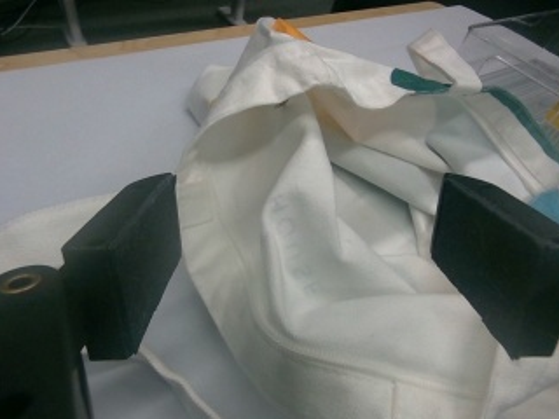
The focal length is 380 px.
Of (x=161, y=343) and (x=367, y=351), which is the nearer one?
(x=367, y=351)

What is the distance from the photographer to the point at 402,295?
17.5cm

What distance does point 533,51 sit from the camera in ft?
1.75

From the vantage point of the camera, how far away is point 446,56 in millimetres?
278

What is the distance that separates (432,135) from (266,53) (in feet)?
0.63

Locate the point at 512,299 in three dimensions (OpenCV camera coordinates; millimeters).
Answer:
(47, 18, 76)

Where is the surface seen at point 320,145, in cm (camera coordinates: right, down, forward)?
(2.2, -3.4, 20.2)

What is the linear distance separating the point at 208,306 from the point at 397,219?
0.549ft

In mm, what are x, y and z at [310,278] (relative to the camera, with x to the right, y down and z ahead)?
(14, 32, 177)

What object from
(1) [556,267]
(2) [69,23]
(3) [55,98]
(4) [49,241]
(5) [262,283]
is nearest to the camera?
(1) [556,267]

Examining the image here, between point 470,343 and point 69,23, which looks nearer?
point 470,343

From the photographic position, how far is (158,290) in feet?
0.30

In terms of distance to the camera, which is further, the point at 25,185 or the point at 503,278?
the point at 25,185

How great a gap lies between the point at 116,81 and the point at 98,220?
1.073ft

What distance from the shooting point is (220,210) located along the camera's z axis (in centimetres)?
23.1

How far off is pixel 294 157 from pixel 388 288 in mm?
80

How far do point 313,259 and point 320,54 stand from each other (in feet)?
0.43

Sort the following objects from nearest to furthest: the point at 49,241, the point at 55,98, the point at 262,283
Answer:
the point at 49,241 → the point at 262,283 → the point at 55,98

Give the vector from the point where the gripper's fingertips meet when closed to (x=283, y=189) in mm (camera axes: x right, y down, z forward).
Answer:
(-4, -5, 78)

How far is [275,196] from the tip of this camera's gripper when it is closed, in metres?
0.08

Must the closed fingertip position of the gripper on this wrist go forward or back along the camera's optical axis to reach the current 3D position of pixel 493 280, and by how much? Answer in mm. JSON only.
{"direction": "back", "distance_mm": 26}

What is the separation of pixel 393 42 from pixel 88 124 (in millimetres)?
414

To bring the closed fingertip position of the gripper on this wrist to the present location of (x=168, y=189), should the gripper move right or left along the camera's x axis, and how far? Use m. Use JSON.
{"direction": "left", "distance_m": 0.034}

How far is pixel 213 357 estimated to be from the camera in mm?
208

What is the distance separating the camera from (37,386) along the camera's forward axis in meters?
0.05

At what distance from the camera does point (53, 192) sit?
0.856 ft

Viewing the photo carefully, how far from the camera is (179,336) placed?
213 millimetres
